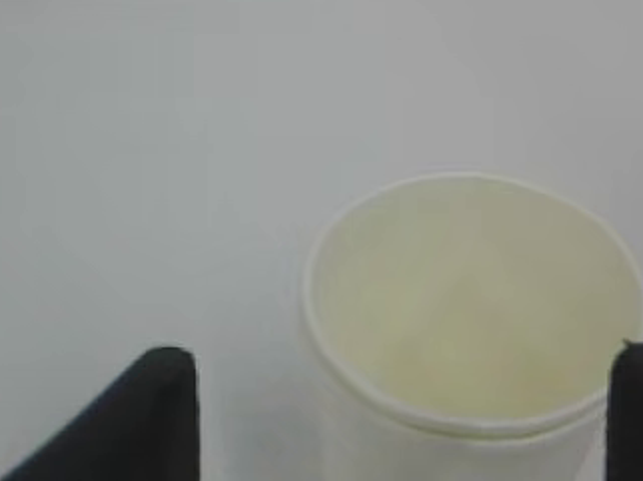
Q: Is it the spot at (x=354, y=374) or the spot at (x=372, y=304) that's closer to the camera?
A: the spot at (x=354, y=374)
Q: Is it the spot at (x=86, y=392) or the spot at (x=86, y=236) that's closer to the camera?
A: the spot at (x=86, y=392)
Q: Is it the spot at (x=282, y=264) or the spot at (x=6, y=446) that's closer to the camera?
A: the spot at (x=6, y=446)
